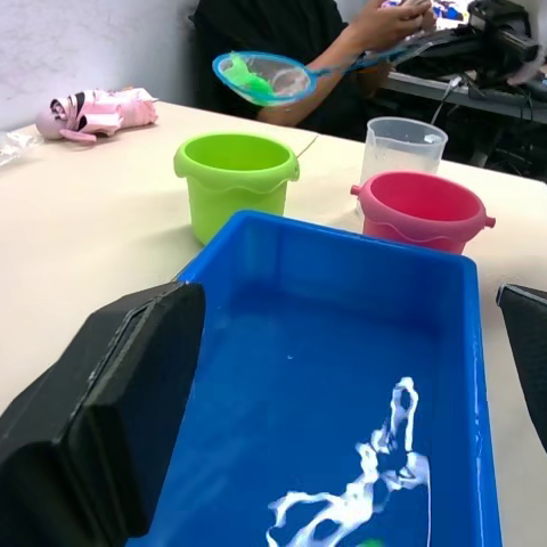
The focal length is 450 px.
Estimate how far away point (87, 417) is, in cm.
5.7
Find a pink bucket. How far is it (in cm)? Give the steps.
Location: (438, 202)
Endpoints: (358, 196), (494, 224)
Size in pixels = sqrt((494 - 358)**2 + (224 - 196)**2) = 139 px
Real size ~ 12.3 cm
Depth = focal length * real size / size in pixels = 450 * 12.3 / 139 = 39.8 cm
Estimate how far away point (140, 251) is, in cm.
42.9
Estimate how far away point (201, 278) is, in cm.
30.2
